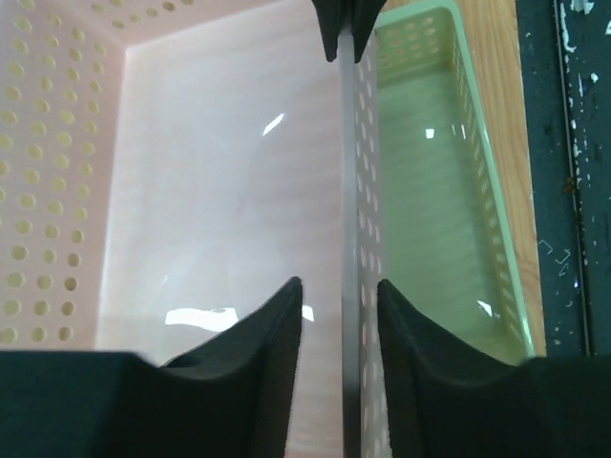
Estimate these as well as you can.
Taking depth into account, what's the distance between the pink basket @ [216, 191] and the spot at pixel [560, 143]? About 0.305 meters
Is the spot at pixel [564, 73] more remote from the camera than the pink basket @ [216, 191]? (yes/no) Yes
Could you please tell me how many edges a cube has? Twelve
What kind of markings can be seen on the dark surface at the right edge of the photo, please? Pale scratches and scuffs
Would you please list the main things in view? Two plastic baskets, black gripper parts, a wooden surface and a dark scuffed surface
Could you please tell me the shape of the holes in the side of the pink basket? Round
